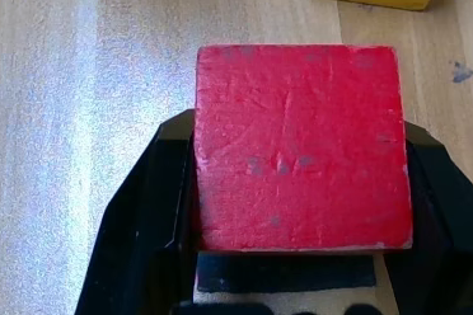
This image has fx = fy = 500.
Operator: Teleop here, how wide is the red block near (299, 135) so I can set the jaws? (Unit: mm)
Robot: 43
